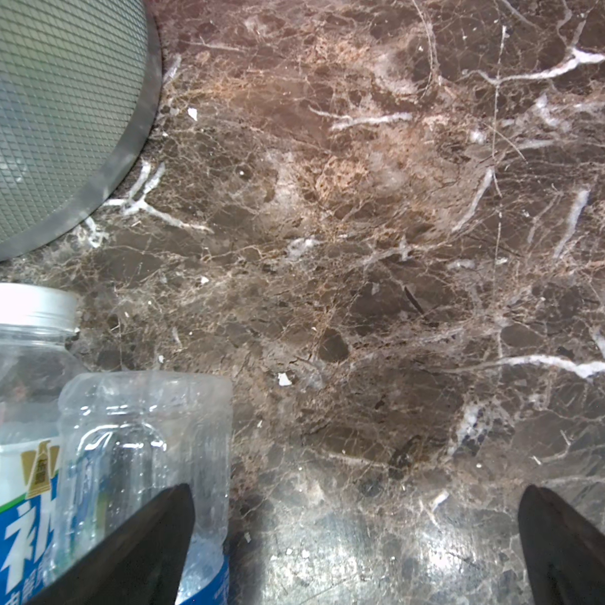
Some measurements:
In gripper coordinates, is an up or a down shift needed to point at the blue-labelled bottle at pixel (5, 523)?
down
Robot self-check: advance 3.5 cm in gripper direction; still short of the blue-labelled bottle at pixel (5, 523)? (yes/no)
no
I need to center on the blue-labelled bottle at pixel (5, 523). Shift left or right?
left
